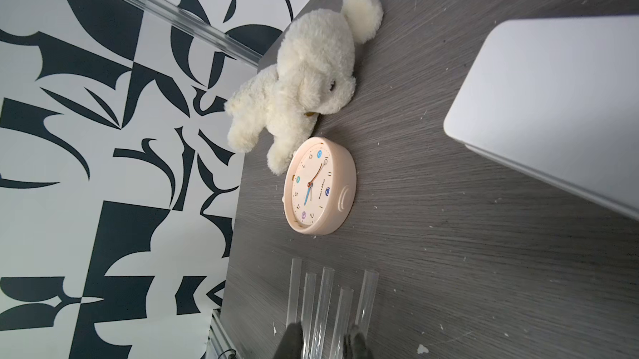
I need to point straight at the cream plush dog near (306, 86). How much left/right, how much up/down (metres)? -> left: 0.032 and up: 0.072
Let me know the depth of the test tube near (327, 272). Measure in metres. Digits only. -> 0.311
How far is the beige clock near (320, 175) beyond where the jaws currently end, along the gripper axis (metres)? Digits only. -> 0.219
What forward advance puts the fingertips level with the cream plush dog near (306, 86) (metres)? Digits only. -> 0.237
Should you shift left or right to be lined up with the beige clock near (320, 175)? -> left
